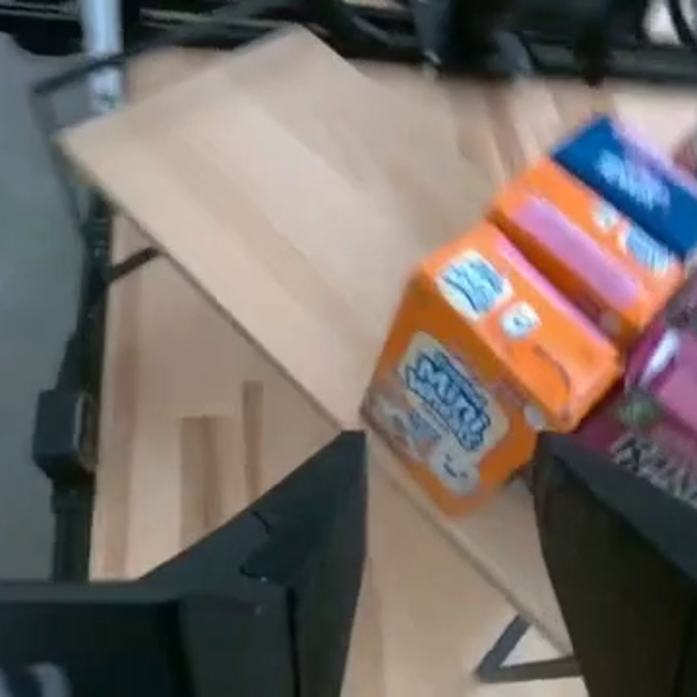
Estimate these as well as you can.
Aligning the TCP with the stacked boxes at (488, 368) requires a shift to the right.
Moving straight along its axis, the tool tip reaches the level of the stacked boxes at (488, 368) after 10 cm.
